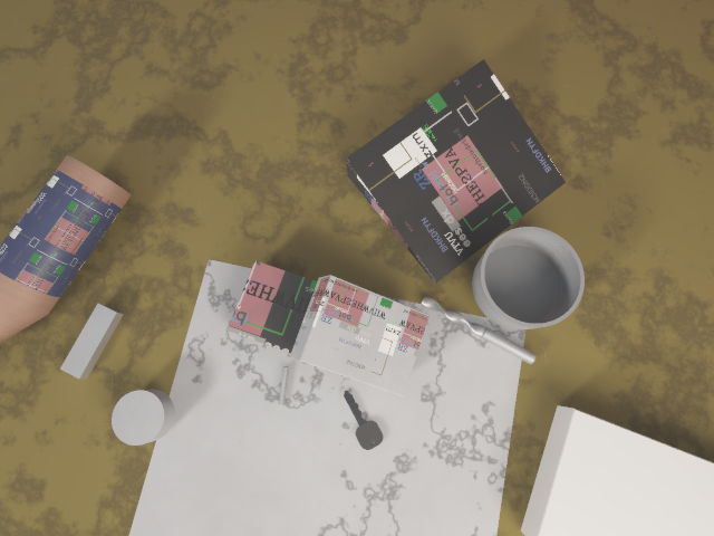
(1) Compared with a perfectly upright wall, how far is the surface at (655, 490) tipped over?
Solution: 90°
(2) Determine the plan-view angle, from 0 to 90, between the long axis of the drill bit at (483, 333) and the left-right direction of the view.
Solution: 29°
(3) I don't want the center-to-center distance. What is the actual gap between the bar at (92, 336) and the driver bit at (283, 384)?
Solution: 15cm
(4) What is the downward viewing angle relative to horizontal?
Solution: 78°
